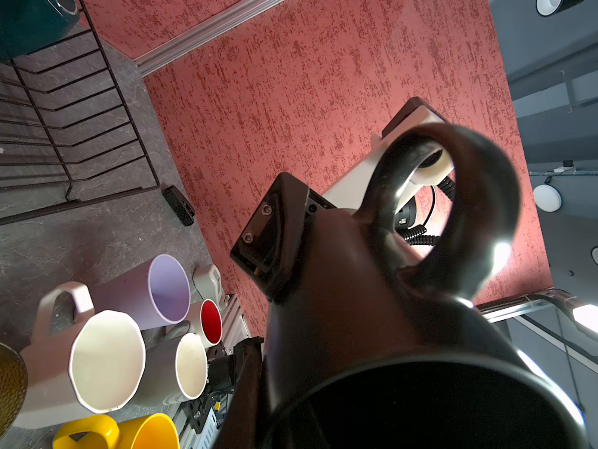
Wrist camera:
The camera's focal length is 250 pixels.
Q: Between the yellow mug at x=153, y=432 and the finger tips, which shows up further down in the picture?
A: the yellow mug at x=153, y=432
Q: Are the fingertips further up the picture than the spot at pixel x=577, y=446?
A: yes
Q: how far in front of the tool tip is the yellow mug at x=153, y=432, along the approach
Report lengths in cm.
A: 10.2
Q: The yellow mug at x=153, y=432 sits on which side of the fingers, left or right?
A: left
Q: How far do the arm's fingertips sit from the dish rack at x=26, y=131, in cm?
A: 44.8
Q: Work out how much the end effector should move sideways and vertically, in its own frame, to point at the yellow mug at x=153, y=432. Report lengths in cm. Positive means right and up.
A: (-13.4, -25.1)
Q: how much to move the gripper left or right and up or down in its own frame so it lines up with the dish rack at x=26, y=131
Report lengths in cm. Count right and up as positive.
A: (-32.8, 3.8)
